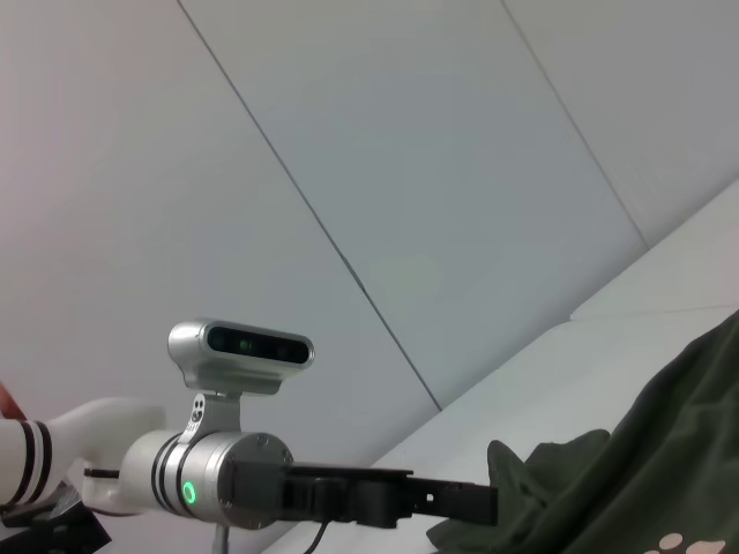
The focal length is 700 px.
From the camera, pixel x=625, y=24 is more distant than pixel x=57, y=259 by 0.234 m.
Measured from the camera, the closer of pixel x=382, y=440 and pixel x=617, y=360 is pixel x=617, y=360.
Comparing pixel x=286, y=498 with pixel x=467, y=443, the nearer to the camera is pixel x=286, y=498.
